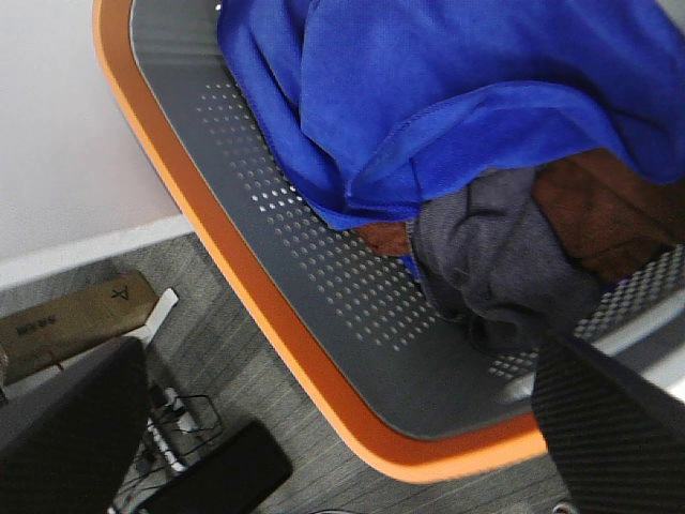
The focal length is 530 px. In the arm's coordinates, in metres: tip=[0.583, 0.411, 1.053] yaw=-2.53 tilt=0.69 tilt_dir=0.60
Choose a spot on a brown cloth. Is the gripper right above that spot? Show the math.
Brown cloth: pixel (610, 210)
Spot straight below the gripper: (623, 170)
Error right in the image: about -0.001 m
Error up in the image: about -0.024 m
Image right, in the arm's axes = (cos(yaw), sin(yaw)) = (cos(-2.53), sin(-2.53)) = (-0.819, -0.574)
Image up, in the arm's axes = (-sin(yaw), cos(yaw)) = (0.574, -0.819)
Move = error right * image right + error up * image up = -0.001 * (-0.819, -0.574) + (-0.024) * (0.574, -0.819) = (-0.013, 0.020) m
Target = tip + move = (0.583, 0.411) + (-0.013, 0.020) = (0.570, 0.431) m
Distance to move = sqrt((-0.013)^2 + 0.020^2) = 0.024 m
Lined up (within 0.02 m)? 0.024 >= 0.02, so no
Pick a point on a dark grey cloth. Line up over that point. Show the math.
Dark grey cloth: pixel (492, 258)
Spot straight below the gripper: (623, 170)
Error right in the image: about -0.060 m
Error up in the image: about -0.065 m
Image right, in the arm's axes = (cos(yaw), sin(yaw)) = (cos(-2.53), sin(-2.53)) = (-0.819, -0.574)
Image up, in the arm's axes = (-sin(yaw), cos(yaw)) = (0.574, -0.819)
Move = error right * image right + error up * image up = -0.060 * (-0.819, -0.574) + (-0.065) * (0.574, -0.819) = (0.012, 0.088) m
Target = tip + move = (0.583, 0.411) + (0.012, 0.088) = (0.595, 0.499) m
Distance to move = sqrt(0.012^2 + 0.088^2) = 0.089 m
Already lined up (within 0.02 m)? 0.089 >= 0.02, so no
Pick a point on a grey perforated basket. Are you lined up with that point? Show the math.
Grey perforated basket: pixel (321, 289)
Spot straight below the gripper: (623, 170)
Error right in the image: about -0.150 m
Error up in the image: about -0.092 m
Image right, in the arm's axes = (cos(yaw), sin(yaw)) = (cos(-2.53), sin(-2.53)) = (-0.819, -0.574)
Image up, in the arm's axes = (-sin(yaw), cos(yaw)) = (0.574, -0.819)
Move = error right * image right + error up * image up = -0.150 * (-0.819, -0.574) + (-0.092) * (0.574, -0.819) = (0.070, 0.161) m
Target = tip + move = (0.583, 0.411) + (0.070, 0.161) = (0.653, 0.572) m
Distance to move = sqrt(0.070^2 + 0.161^2) = 0.176 m
Lined up (within 0.02 m)? 0.176 >= 0.02, so no
